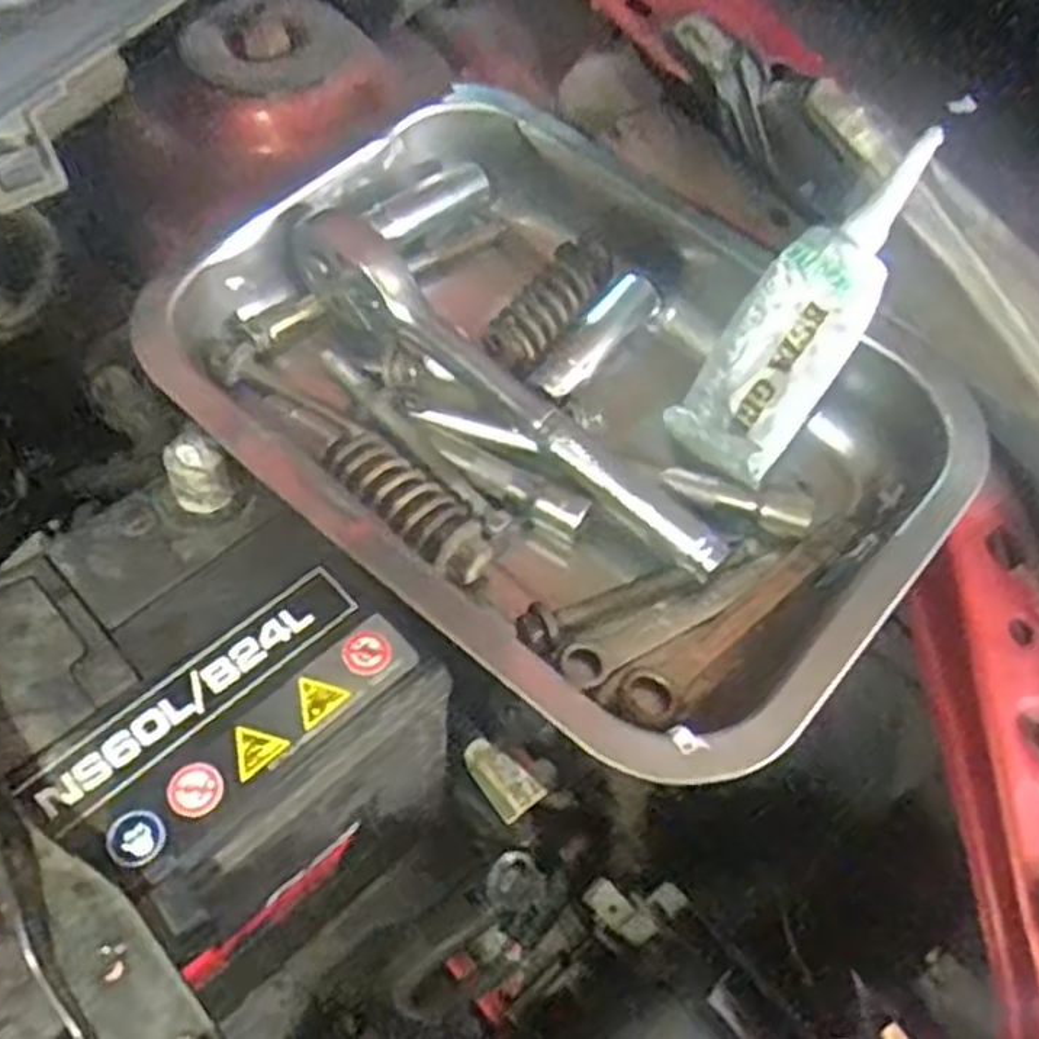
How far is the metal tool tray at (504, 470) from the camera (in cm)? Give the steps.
Edges: (196, 240), (801, 733)
True span ≈ 26.6 cm
Span in the image = √((801 − 196)² + (733 − 240)²) = 780 px
Focal length ≈ 1000 px
Distance = focal length × true span ÷ span in the image = 1000 × 26.6 ÷ 780 = 34.1 cm
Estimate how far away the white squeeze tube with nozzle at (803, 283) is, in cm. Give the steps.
Edges: (939, 125), (703, 463)
True span ≈ 14.0 cm
Span in the image = √((939 − 703)² + (463 − 125)²) = 412 px
Distance = focal length × true span ÷ span in the image = 1000 × 14.0 ÷ 412 = 34.0 cm
